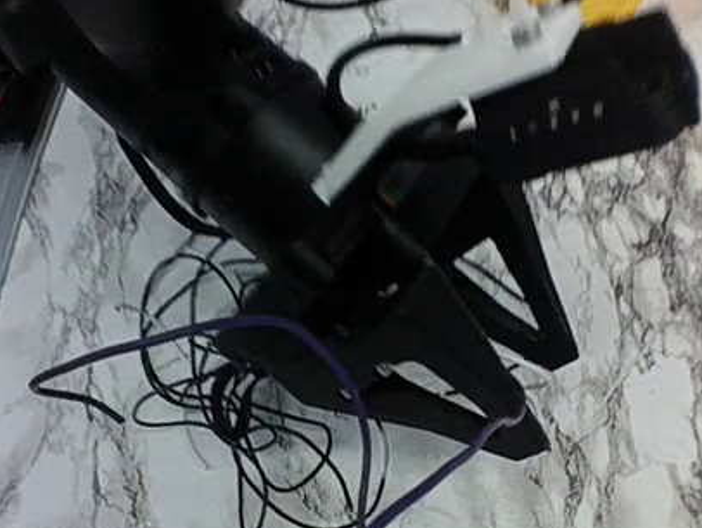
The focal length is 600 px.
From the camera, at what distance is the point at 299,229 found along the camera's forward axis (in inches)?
6.41

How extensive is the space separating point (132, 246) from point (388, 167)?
0.212 m

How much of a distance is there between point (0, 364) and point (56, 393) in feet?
0.141

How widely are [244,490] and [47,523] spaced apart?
0.338 ft

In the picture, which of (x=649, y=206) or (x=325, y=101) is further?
(x=649, y=206)

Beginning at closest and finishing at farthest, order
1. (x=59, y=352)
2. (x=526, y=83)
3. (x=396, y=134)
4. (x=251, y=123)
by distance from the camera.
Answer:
(x=526, y=83), (x=396, y=134), (x=251, y=123), (x=59, y=352)

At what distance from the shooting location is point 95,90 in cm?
17.0

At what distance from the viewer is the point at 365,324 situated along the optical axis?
0.499 feet

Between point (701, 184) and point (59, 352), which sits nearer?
point (59, 352)

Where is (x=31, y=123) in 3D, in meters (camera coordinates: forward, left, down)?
(0.373, 0.225, -0.100)

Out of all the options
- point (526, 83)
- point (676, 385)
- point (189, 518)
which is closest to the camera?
point (526, 83)

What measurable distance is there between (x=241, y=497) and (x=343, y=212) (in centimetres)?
16.7

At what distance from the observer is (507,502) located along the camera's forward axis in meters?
0.250

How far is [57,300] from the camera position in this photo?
30.9cm

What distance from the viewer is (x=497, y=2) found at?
418 millimetres

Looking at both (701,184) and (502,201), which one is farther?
(701,184)

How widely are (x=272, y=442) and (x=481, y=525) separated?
104 millimetres

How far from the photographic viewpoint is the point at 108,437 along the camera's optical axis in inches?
10.64

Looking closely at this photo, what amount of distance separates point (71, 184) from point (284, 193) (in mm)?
249

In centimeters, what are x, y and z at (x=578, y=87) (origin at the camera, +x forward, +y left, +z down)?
(11.0, -4.6, -3.5)

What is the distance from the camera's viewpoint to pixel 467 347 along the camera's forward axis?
155 mm

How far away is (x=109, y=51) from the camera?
13.8 cm

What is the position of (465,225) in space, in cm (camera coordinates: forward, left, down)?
(20.1, -3.9, -1.3)
